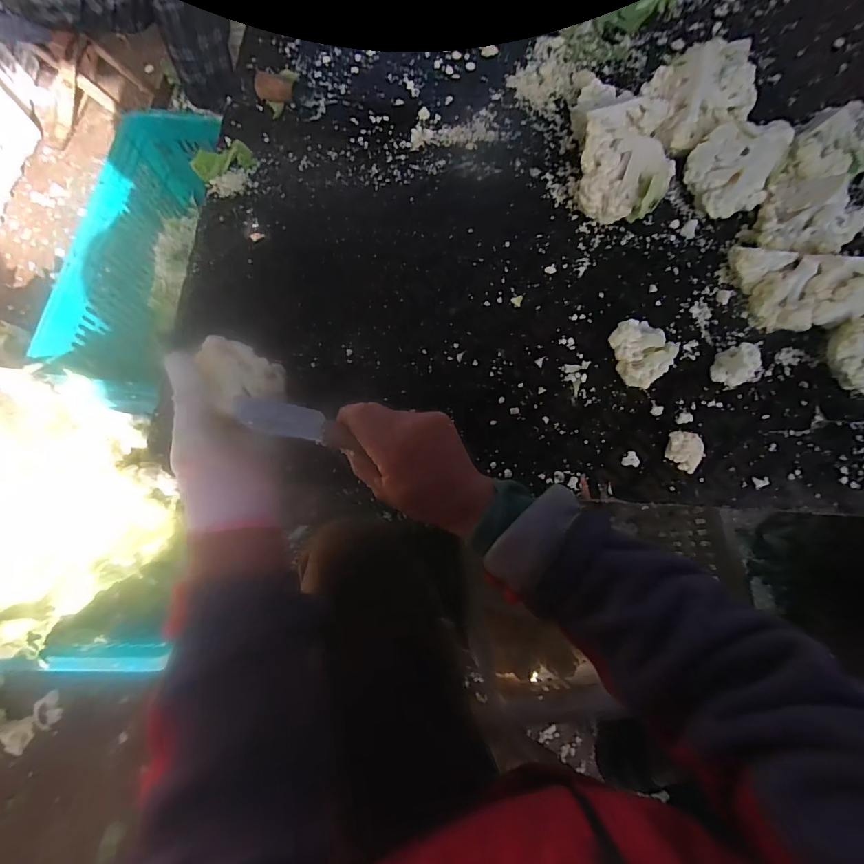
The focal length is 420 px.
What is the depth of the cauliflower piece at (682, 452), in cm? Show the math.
Opposite edges: (687, 431), (687, 474)
Actual span ≈ 4.9 cm
Span in pixels = 474 - 431 = 43 px
Distance from the camera = focal length × actual span / span in pixels = 420 × 4.9 / 43 = 47.9 cm
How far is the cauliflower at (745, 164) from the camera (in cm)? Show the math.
Opposite edges: (685, 159), (783, 158)
Actual span ≈ 12.8 cm
Span in pixels = √((783 - 685)² + (159 - 158)²) = 98 px
Distance from the camera = focal length × actual span / span in pixels = 420 × 12.8 / 98 = 54.9 cm
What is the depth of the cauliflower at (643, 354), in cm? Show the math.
Opposite edges: (614, 329), (663, 375)
Actual span ≈ 8.2 cm
Span in pixels = √((663 - 614)² + (375 - 329)²) = 67 px
Distance from the camera = focal length × actual span / span in pixels = 420 × 8.2 / 67 = 51.4 cm
